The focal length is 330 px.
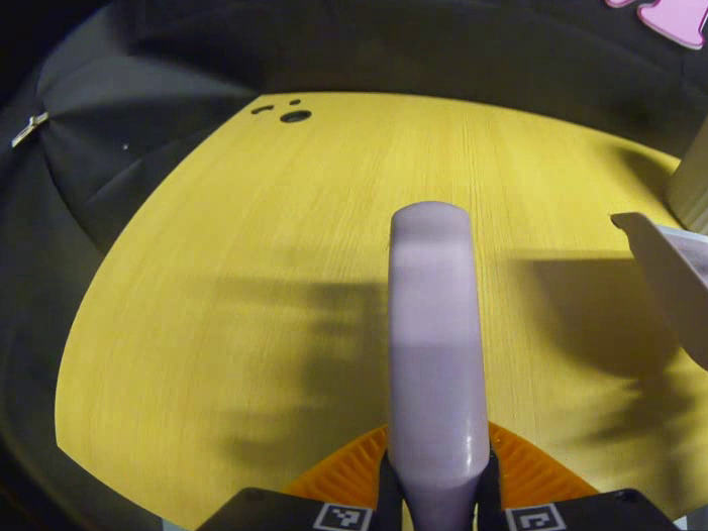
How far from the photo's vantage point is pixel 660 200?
32.5 cm

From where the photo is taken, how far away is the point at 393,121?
0.473m

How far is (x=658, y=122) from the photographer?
0.357 meters

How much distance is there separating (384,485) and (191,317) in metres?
0.247

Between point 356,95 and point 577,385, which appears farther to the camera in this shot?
point 356,95

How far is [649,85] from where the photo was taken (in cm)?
30.5

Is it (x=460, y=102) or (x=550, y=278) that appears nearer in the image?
(x=550, y=278)

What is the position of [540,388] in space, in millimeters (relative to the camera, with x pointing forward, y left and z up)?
(197, -137, -107)

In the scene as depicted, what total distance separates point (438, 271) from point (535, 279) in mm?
188

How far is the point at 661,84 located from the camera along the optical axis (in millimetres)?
285

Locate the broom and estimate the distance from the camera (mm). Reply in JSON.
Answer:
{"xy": [436, 335], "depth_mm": 114}

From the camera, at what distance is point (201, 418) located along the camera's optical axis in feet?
0.687

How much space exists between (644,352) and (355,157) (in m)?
0.420

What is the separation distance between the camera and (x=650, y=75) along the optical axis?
0.285m

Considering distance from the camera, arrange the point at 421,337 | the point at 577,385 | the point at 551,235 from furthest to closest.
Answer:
the point at 551,235 > the point at 577,385 > the point at 421,337

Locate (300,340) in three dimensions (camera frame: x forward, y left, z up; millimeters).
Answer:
(247, 44, -66)

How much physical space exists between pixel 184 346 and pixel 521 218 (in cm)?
36.7

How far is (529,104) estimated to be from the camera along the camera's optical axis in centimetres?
47.8
